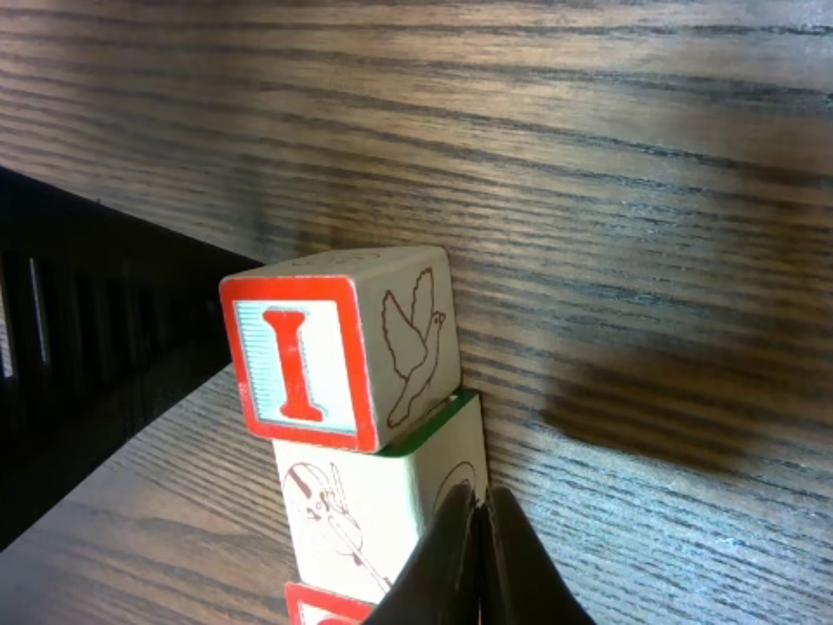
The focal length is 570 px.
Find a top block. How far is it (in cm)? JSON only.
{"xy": [337, 315], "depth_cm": 8.8}
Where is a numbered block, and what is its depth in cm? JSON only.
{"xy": [365, 497], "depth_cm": 9.6}
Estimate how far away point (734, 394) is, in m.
0.10
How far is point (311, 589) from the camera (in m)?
0.11
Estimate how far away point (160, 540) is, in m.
0.18
